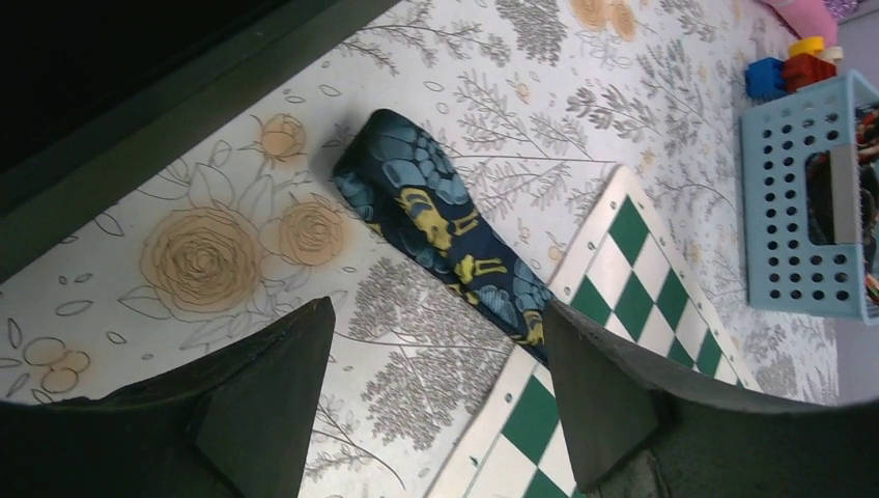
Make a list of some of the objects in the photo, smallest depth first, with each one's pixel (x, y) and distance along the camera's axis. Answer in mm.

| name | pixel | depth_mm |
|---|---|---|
| dark blue patterned cloth | [394, 174] | 169 |
| green white checkered board | [515, 447] | 239 |
| green white checkered board | [623, 270] | 304 |
| light blue plastic basket | [786, 272] | 391 |
| red toy block | [800, 71] | 425 |
| yellow toy block | [813, 45] | 427 |
| blue toy block | [764, 80] | 429 |

